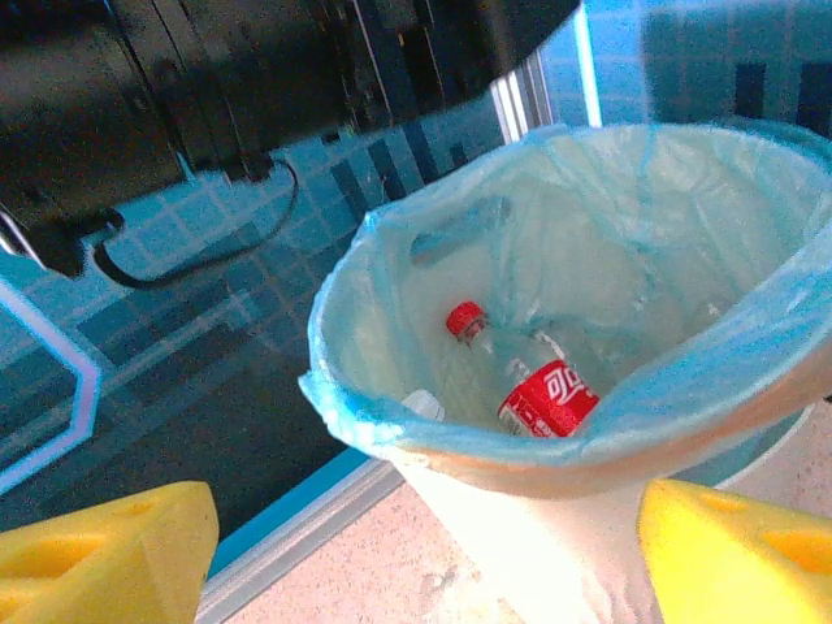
1. What's the depth to the pink-labelled bottle near (544, 402)?
(A) 33.9 cm
(B) 103.6 cm
(C) 59.3 cm
A
2. Compared with the jaws, is the pink-labelled bottle near (544, 402) on the left or the right?
(A) right
(B) left
A
